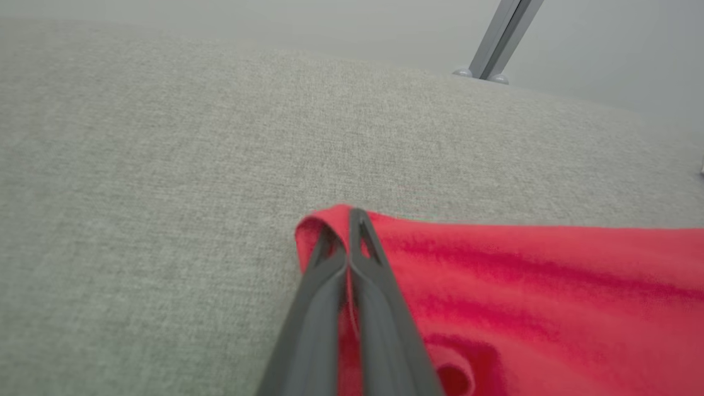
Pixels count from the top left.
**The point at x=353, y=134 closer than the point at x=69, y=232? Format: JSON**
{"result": false}

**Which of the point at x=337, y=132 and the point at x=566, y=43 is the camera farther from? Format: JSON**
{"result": "point at x=566, y=43"}

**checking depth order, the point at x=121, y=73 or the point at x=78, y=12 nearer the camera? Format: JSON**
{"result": "point at x=121, y=73"}

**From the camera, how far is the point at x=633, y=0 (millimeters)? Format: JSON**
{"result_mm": 429}

